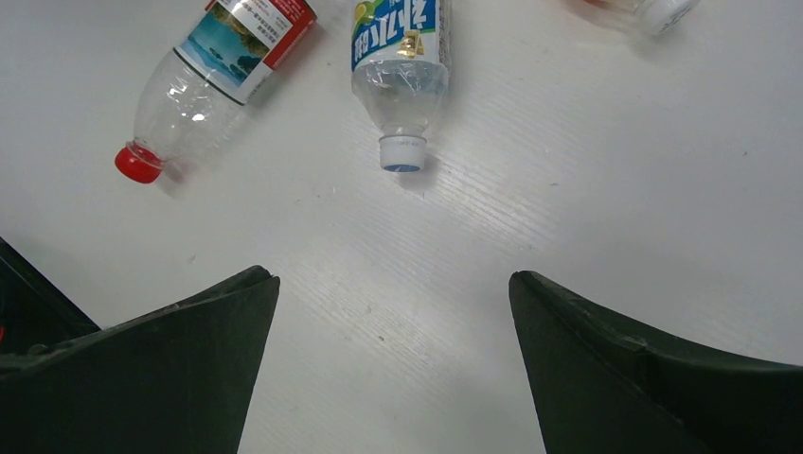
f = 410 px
Question: Estimate how much forward motion is left before the fingertips come level with the blue-and-white-labelled bottle located at [400, 67]. Give it in inches. Roughly is fine.
Answer: 6 inches.

Question: Let me know the depth of the red-capped bottle located at [204, 81]. Give it in inches. Roughly is fine.
Answer: 11 inches.

Question: is the red-capped bottle located at [204, 81] more right than the gripper fingers
Answer: Nope.

